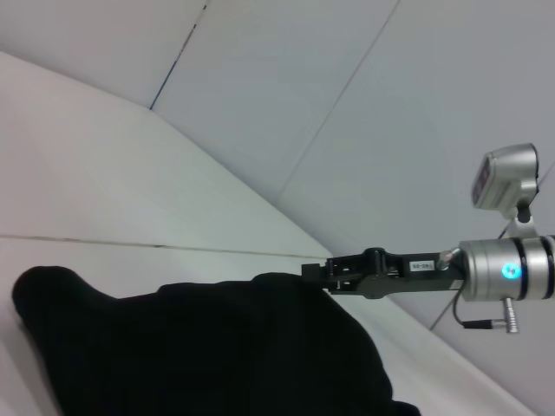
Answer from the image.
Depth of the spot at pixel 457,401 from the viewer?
63.7 cm, roughly.
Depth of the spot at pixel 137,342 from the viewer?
33.5 cm, roughly.
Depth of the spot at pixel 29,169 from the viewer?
54.3 cm, roughly.
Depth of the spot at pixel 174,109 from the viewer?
114.5 cm, roughly.
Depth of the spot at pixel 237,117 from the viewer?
107.4 cm, roughly.
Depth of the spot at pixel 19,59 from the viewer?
91.3 cm, roughly.
